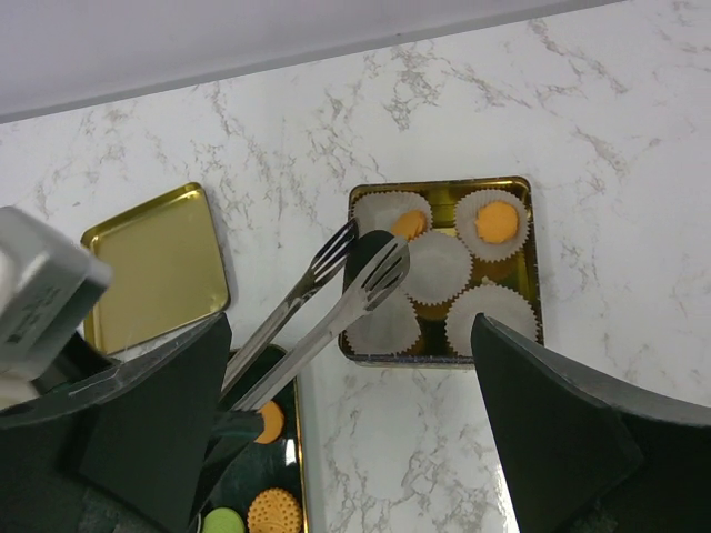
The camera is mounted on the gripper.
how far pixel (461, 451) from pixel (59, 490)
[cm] 36.3
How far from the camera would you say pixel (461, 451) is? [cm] 37.6
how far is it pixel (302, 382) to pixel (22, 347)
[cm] 32.3
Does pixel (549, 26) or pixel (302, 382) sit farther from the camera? pixel (549, 26)
